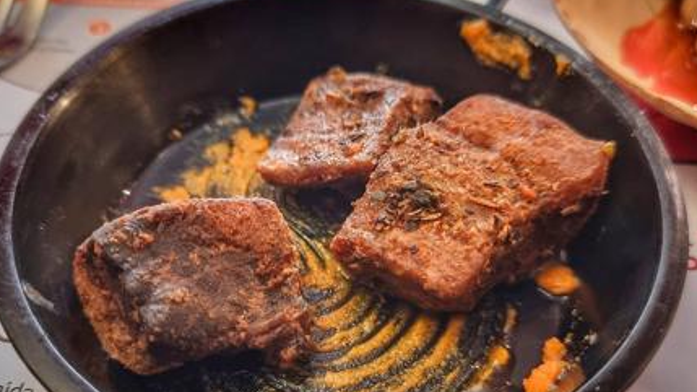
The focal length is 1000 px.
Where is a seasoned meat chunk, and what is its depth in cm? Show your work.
Pixel: (471, 204)
Opposite edges: (345, 262), (601, 142)
Apparent size = sqrt((601 - 345)^2 + (262 - 142)^2) = 283 px
Actual size: about 5.0 cm
Depth = focal length * actual size / apparent size = 1000 * 5.0 / 283 = 17.7 cm
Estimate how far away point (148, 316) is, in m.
0.161
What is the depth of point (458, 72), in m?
0.208
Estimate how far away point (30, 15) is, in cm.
22.8
